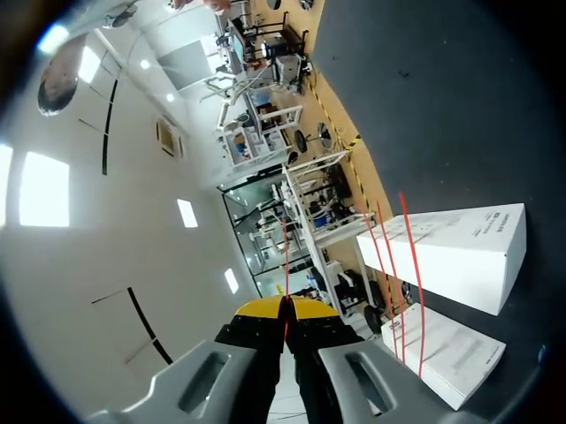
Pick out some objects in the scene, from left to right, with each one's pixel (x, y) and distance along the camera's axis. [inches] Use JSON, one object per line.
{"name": "white metal frame cart", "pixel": [262, 146], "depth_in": 169.0}
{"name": "black wheeled stool", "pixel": [301, 140], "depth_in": 85.2}
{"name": "white metal frame cart", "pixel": [316, 239], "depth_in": 70.3}

